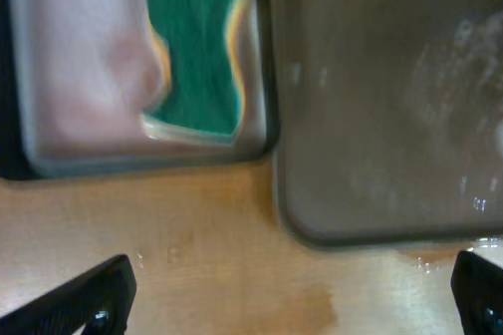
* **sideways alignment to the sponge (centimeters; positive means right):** -6.7
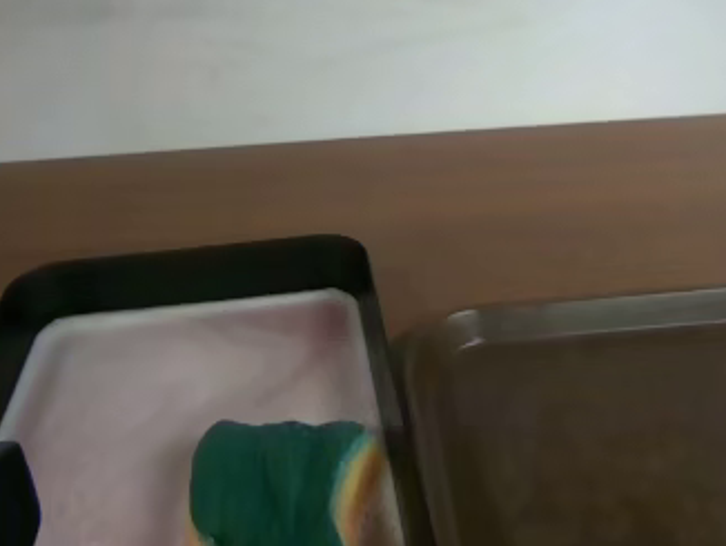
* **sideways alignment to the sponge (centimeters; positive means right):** -4.1
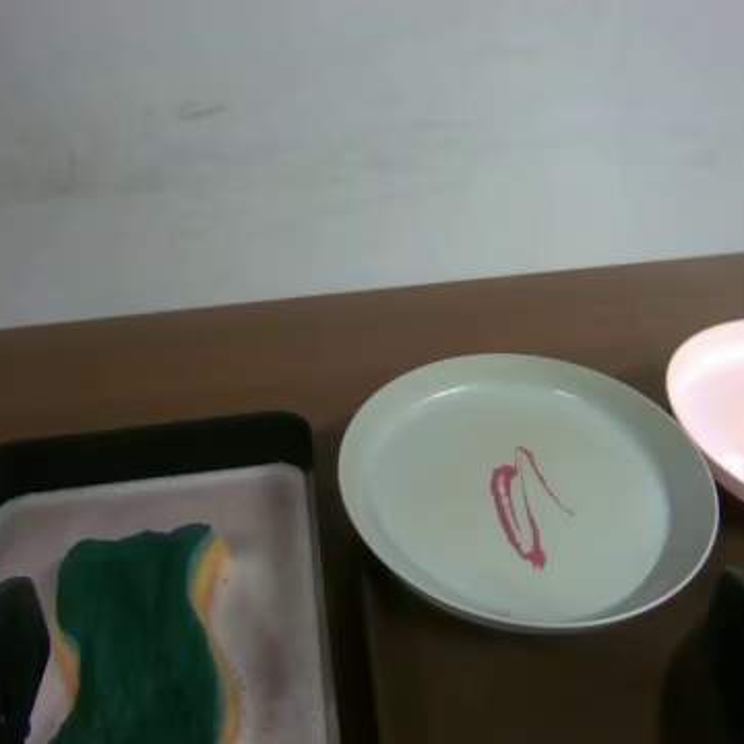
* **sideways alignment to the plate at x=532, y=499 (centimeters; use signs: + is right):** +7.9
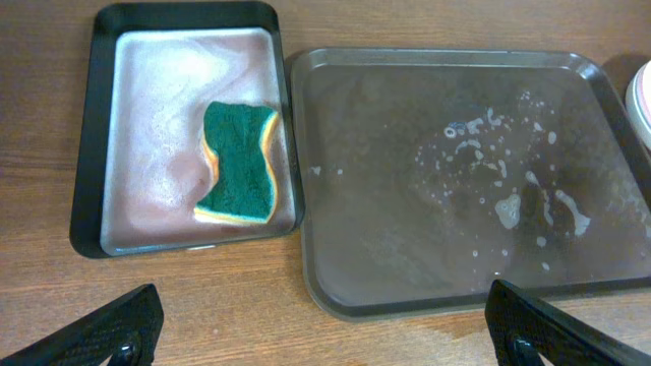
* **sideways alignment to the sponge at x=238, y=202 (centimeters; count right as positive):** -7.5
